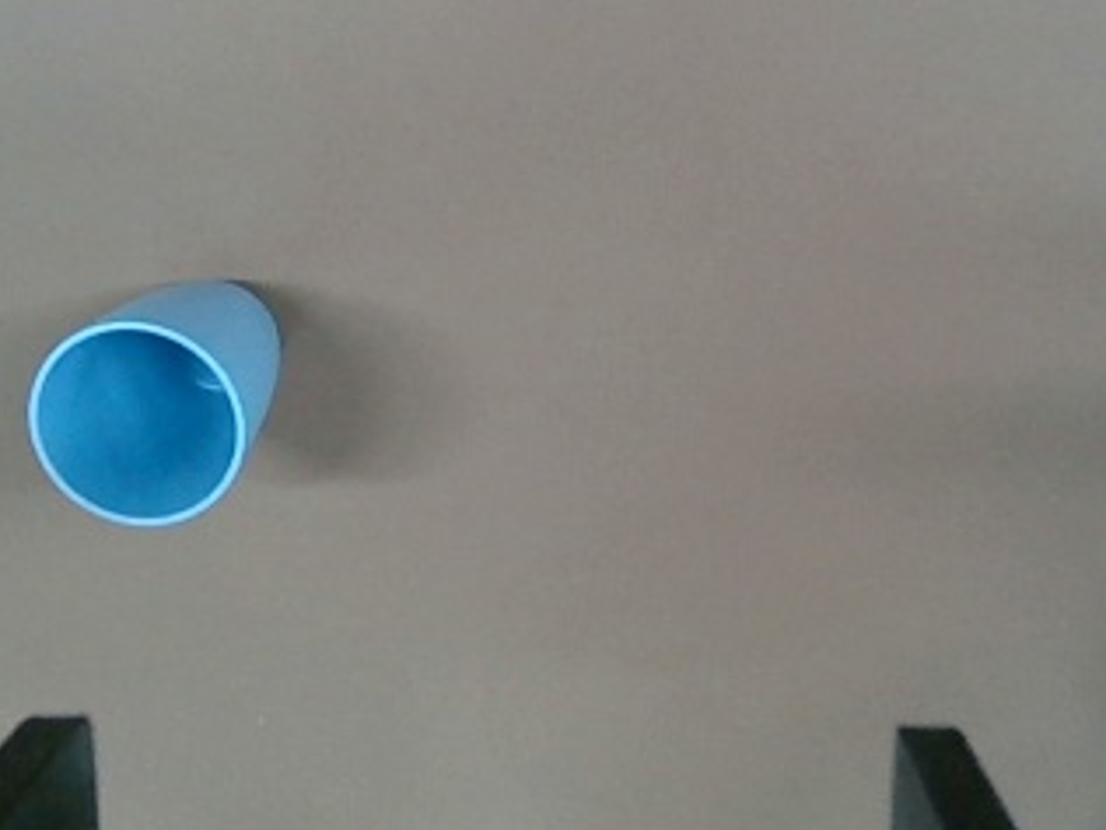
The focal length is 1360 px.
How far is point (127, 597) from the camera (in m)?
0.62
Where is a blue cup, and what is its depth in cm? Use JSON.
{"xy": [148, 407], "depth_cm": 55.4}
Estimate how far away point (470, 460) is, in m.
0.60
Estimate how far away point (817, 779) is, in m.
0.64
